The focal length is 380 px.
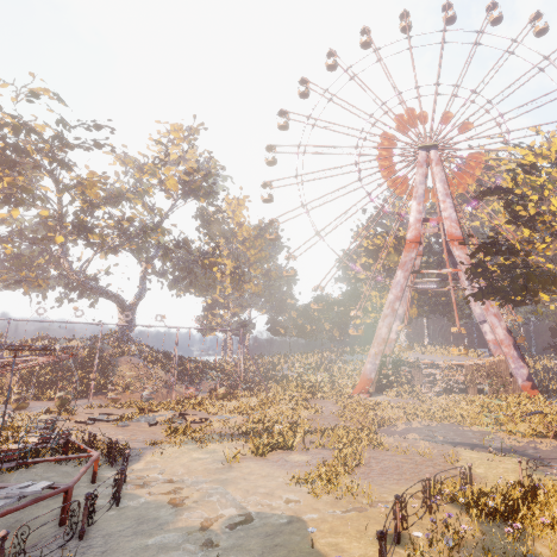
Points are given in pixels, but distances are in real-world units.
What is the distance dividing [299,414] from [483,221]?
61.2m

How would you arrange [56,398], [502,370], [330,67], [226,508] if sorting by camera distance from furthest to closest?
1. [330,67]
2. [502,370]
3. [56,398]
4. [226,508]

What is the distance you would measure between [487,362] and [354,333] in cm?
1360

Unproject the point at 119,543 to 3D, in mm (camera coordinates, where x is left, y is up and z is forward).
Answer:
(3461, -5866, 9523)

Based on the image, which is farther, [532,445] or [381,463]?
[532,445]

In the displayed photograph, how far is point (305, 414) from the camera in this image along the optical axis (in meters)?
24.8

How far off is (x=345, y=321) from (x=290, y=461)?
48276 mm

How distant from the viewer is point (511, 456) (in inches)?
674

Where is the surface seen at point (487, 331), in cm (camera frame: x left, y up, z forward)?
(-2310, -579, 4030)

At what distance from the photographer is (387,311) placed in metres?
37.9

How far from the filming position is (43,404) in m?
32.6

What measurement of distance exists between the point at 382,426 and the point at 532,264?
14.7 m

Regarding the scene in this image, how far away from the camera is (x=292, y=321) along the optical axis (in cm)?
7248

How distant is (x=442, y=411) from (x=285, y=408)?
40.6 feet

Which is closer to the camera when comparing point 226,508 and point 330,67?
point 226,508

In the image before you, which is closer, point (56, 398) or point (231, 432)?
point (231, 432)

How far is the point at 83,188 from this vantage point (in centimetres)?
3774

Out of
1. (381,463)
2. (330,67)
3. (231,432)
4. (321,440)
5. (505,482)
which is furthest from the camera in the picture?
(330,67)

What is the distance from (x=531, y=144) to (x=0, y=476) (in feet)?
105

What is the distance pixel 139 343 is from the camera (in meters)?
48.1

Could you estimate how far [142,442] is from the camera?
724 inches

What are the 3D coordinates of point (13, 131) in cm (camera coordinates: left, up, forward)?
(2157, 1226, 3293)

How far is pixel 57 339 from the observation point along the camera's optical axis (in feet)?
150
